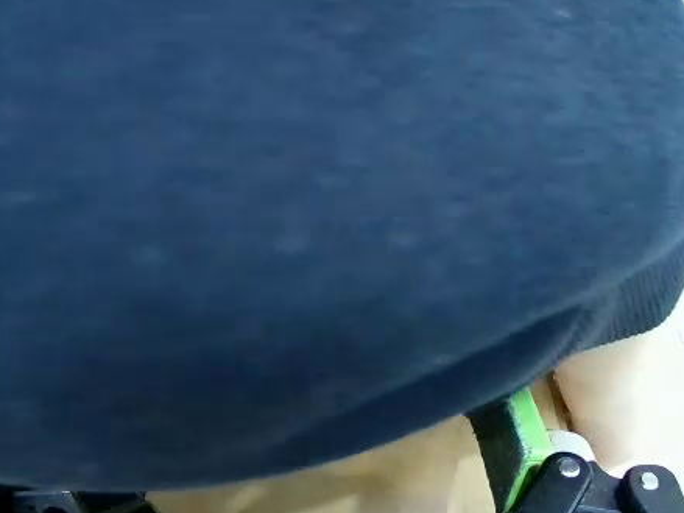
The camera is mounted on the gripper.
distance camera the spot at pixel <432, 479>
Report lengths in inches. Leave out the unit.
10
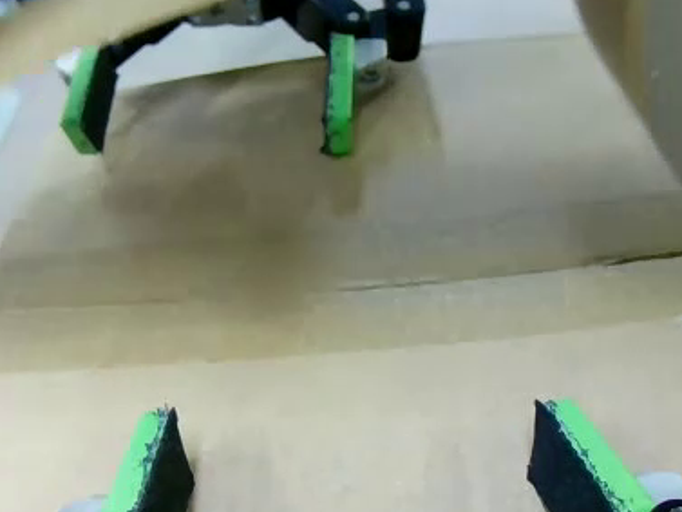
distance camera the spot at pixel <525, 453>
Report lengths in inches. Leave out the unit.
5
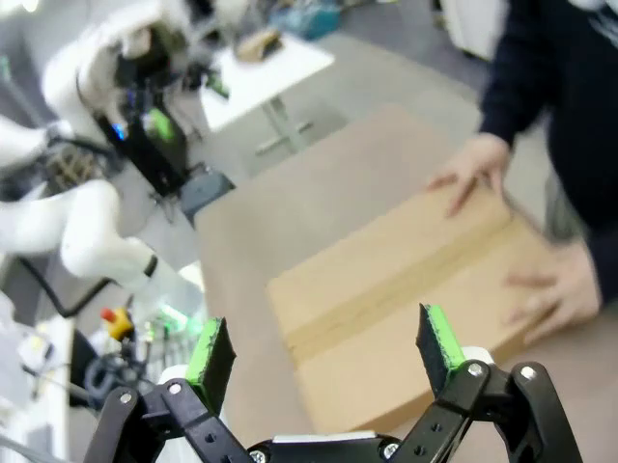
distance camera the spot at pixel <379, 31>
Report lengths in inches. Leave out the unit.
131
